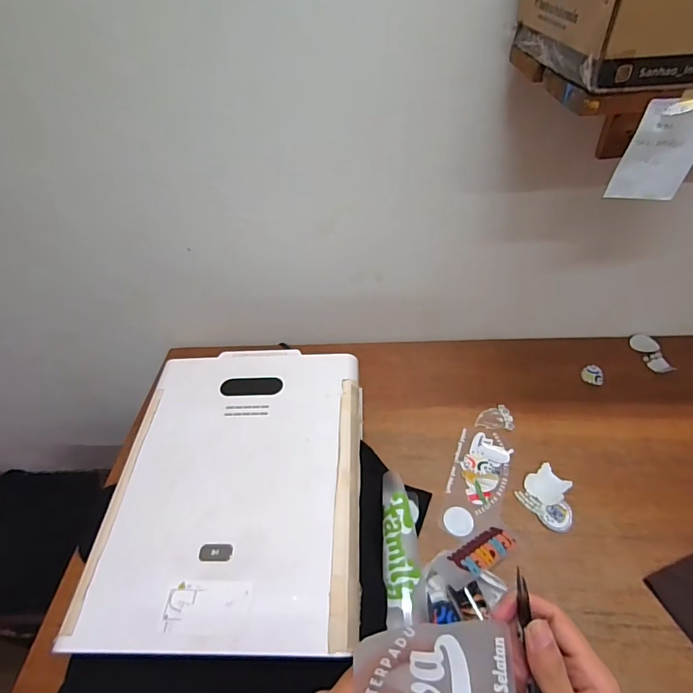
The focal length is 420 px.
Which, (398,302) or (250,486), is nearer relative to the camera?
(250,486)

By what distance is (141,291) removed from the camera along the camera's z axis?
1583mm

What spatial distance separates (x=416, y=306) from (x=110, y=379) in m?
1.307

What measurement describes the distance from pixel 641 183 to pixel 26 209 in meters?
1.578

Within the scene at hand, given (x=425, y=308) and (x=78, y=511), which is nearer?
(x=425, y=308)

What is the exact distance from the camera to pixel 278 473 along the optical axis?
0.689 metres

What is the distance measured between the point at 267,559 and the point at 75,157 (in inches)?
53.91

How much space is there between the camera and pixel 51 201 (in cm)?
133.9

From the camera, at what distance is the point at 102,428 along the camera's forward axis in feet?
5.524

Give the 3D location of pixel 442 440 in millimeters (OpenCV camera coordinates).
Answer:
(208, 203, 902)

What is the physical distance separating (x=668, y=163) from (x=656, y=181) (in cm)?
2.0

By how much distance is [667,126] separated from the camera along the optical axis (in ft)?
1.424

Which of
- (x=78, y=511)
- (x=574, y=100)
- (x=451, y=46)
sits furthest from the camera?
(x=78, y=511)

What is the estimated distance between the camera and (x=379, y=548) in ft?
2.392

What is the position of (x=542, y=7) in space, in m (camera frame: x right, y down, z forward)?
(0.242, -0.419, 0.514)

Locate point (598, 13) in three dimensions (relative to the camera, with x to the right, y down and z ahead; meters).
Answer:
(0.237, -0.313, 0.392)

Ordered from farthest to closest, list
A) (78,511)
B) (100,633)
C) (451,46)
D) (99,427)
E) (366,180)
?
1. (99,427)
2. (78,511)
3. (366,180)
4. (451,46)
5. (100,633)

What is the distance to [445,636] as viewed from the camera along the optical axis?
0.284m

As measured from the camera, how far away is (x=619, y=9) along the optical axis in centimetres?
37.0

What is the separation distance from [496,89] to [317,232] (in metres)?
0.477

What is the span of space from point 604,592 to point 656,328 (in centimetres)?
66.5

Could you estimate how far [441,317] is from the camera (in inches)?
42.38
